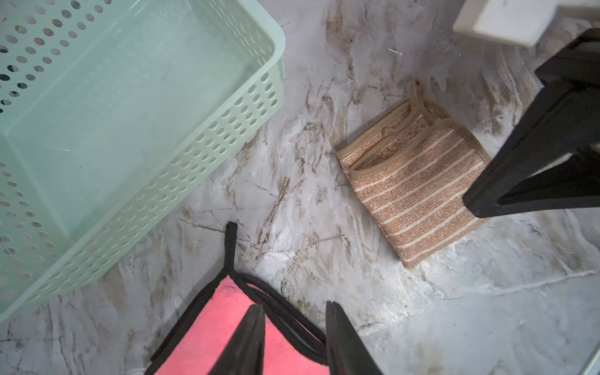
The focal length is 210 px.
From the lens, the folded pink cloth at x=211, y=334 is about 0.211 m away.
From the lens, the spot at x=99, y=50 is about 0.271 m away.
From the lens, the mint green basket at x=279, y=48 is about 0.163 m away.
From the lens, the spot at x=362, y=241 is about 0.225 m away.
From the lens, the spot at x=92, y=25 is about 0.258 m away.
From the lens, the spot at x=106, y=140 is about 0.261 m away.
